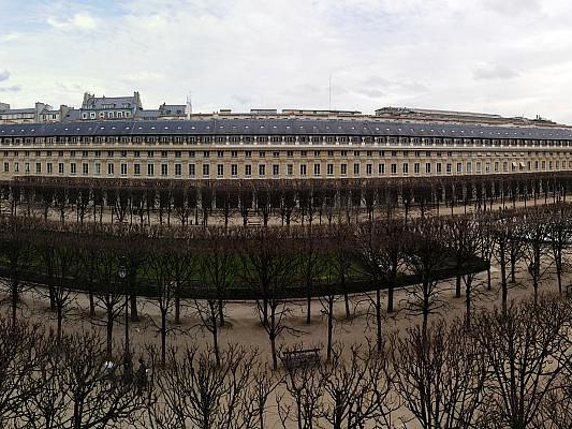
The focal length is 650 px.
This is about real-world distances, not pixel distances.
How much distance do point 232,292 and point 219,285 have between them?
5093 millimetres

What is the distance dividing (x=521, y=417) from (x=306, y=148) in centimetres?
6848

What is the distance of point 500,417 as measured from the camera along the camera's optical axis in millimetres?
13809

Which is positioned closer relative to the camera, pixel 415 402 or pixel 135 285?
pixel 415 402

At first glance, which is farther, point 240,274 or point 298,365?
point 240,274

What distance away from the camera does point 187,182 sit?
72.5 metres

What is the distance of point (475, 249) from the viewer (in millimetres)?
30905

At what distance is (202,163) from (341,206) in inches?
966

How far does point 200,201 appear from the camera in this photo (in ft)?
215

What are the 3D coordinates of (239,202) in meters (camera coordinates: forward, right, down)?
(56.92, -4.11, -1.08)

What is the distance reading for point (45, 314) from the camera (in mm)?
26043

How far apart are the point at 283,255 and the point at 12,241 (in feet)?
38.1

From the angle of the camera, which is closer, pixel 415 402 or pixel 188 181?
pixel 415 402

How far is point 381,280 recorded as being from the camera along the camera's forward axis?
2898 cm

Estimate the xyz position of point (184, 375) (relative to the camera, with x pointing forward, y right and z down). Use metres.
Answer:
(14.47, -2.30, 3.65)

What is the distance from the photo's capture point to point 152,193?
190 feet

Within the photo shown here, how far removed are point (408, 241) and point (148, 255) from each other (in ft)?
34.5

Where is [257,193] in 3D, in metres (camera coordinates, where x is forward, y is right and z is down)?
(57.25, -2.63, -1.84)

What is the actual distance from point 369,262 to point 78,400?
54.2 ft

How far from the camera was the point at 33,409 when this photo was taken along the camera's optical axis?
1661 centimetres

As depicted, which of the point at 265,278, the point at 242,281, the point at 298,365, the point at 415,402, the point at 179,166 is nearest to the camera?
the point at 415,402

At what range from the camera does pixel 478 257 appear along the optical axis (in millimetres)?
36203

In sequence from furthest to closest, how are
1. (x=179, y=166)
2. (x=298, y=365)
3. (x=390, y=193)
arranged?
(x=179, y=166)
(x=390, y=193)
(x=298, y=365)
